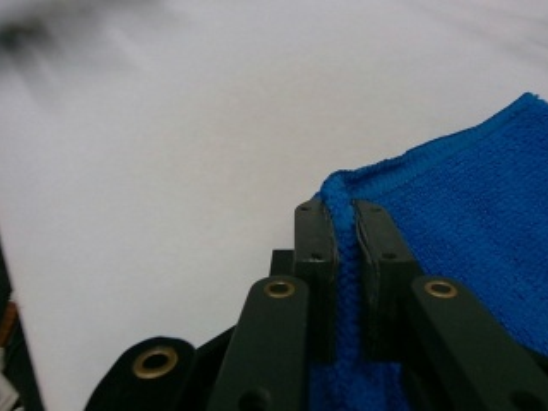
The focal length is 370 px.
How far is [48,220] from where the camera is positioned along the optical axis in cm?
20.9

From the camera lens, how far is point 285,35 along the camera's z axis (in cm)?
25.7

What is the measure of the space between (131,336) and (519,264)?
0.488 feet

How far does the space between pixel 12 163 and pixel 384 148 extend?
0.23 m

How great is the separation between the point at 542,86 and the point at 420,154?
0.09m

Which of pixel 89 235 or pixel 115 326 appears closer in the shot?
pixel 115 326

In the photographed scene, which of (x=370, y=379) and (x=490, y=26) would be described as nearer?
(x=370, y=379)

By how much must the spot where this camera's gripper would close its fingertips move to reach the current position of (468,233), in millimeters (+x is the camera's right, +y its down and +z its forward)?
(50, 3, 14)

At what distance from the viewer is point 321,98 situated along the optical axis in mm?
214

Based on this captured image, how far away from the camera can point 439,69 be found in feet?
0.68

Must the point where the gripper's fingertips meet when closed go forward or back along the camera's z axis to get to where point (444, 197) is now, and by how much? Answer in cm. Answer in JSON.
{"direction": "forward", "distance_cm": 3.3}

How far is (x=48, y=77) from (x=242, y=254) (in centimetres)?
23.0

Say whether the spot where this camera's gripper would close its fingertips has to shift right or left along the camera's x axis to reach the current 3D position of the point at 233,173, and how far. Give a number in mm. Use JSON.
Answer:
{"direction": "left", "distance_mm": 39}

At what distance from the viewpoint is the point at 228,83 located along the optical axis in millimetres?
241

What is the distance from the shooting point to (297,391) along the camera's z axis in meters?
0.04

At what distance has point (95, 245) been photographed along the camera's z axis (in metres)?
0.19

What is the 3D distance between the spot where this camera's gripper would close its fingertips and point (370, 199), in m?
0.05

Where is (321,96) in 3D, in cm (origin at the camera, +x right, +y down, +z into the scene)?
(2.8, -6.3, 21.5)

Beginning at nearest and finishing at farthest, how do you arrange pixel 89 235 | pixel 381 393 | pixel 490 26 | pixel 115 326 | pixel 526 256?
pixel 381 393
pixel 526 256
pixel 115 326
pixel 89 235
pixel 490 26

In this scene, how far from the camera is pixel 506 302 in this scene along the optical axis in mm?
101

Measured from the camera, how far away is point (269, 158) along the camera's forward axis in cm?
19.7

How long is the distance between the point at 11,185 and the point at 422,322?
249mm

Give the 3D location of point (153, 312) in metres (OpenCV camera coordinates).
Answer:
(-0.051, 0.046, 0.164)

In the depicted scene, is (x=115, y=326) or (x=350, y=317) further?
(x=115, y=326)

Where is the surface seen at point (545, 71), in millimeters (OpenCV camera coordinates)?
(146, -73, 188)

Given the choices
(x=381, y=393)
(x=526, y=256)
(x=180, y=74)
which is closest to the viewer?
(x=381, y=393)

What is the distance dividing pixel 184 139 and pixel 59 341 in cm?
11.8
